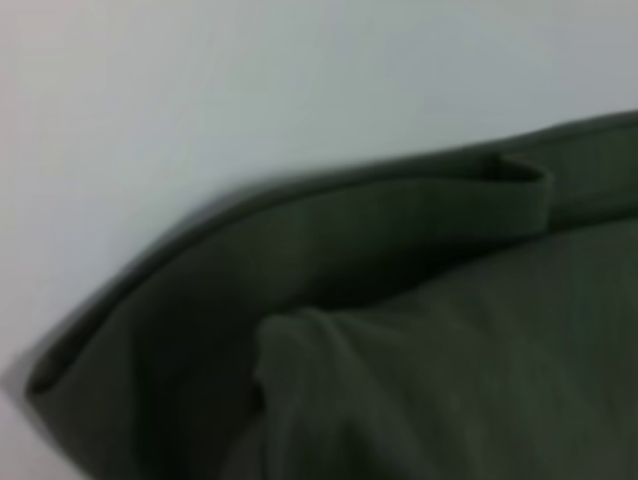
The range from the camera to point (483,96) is 23.2 centimetres.
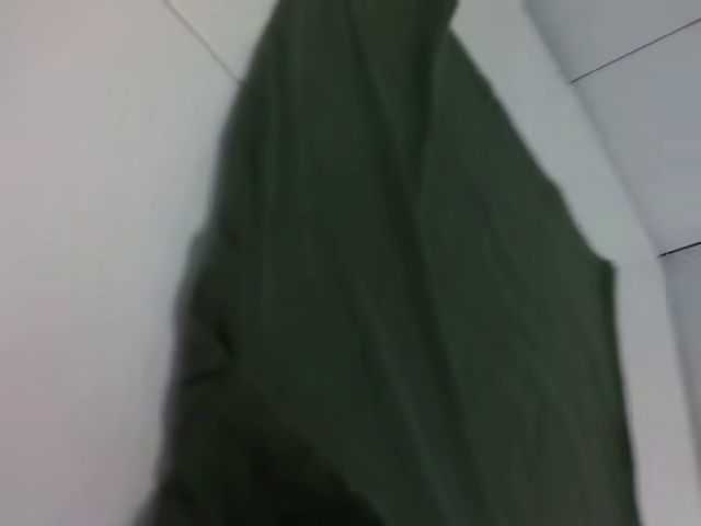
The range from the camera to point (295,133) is 31.3 centimetres.
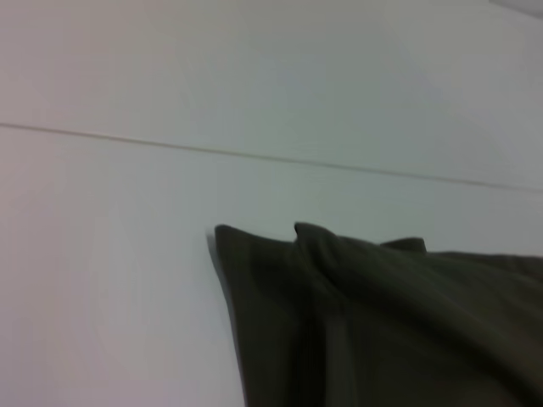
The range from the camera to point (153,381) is 22.4 centimetres.
